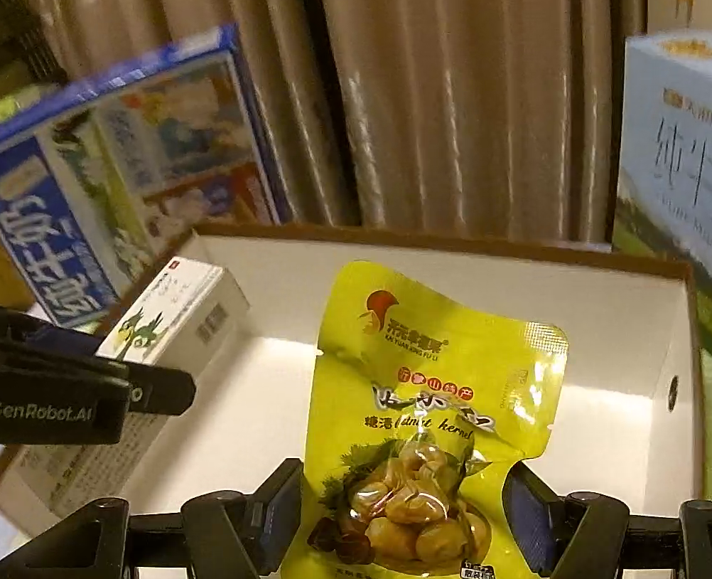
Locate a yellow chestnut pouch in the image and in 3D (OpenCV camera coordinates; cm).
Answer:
(425, 422), at (1.9, 3.6, 13.9)

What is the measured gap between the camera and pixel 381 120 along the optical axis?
1392 mm

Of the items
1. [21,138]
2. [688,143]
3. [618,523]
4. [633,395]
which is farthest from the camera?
[21,138]

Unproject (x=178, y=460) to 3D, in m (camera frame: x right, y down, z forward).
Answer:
(-0.135, 0.124, 0.366)

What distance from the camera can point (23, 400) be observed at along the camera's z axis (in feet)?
0.388

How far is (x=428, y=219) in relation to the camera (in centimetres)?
160.0

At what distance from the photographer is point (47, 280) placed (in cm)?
48.0

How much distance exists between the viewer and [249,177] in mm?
465

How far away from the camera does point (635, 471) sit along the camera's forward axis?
0.929ft

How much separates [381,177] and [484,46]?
0.474 meters

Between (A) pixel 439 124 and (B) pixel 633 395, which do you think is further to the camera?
(A) pixel 439 124

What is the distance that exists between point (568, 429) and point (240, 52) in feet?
1.244

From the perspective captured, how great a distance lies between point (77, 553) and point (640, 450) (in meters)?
0.323

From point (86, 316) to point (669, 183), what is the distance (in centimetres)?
55.3

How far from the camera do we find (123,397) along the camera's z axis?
0.147 m

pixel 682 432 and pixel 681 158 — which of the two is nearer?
pixel 682 432

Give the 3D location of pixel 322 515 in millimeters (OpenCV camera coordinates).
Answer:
(-9, 57, 128)

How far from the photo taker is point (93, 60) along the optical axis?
60.33 inches
